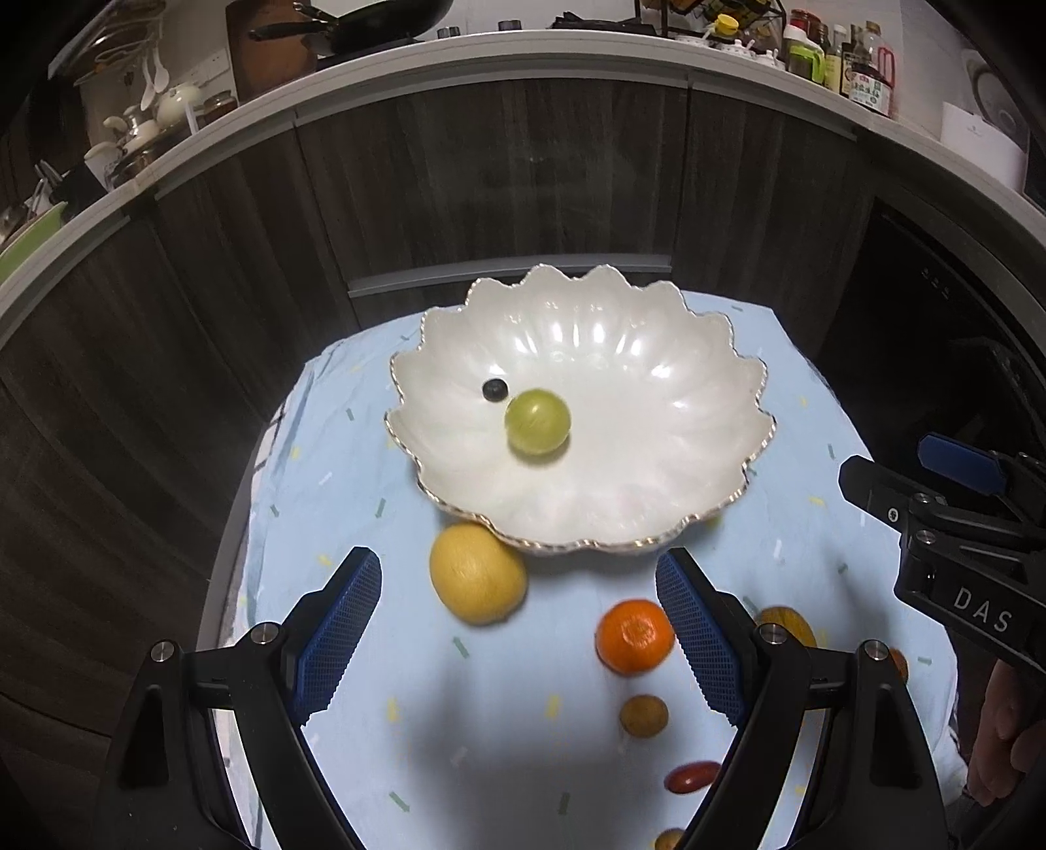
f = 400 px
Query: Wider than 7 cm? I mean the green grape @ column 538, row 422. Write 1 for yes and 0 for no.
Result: 0
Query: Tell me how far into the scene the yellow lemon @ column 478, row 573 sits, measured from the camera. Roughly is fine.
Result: about 21 cm
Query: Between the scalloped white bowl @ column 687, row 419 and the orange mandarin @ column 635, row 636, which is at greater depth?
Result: the scalloped white bowl
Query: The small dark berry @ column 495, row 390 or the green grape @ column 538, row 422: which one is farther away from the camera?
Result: the small dark berry
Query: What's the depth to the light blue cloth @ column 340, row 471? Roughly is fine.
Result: about 31 cm
